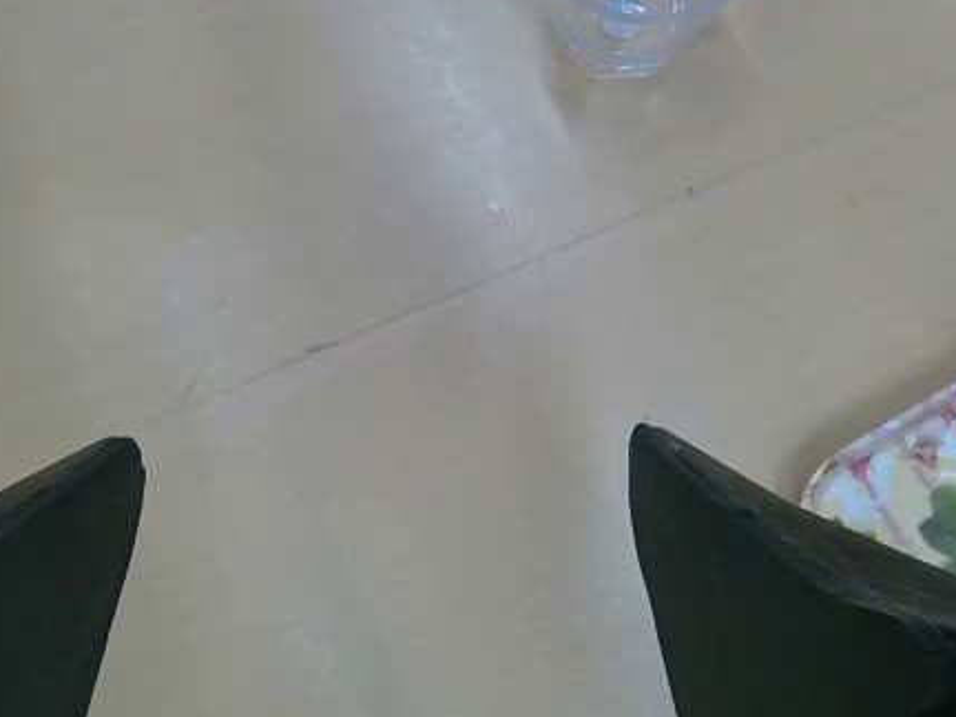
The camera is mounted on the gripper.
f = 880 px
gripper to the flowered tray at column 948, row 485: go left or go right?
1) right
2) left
1) right
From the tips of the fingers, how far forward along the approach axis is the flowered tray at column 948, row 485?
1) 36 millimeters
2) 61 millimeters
2) 61 millimeters
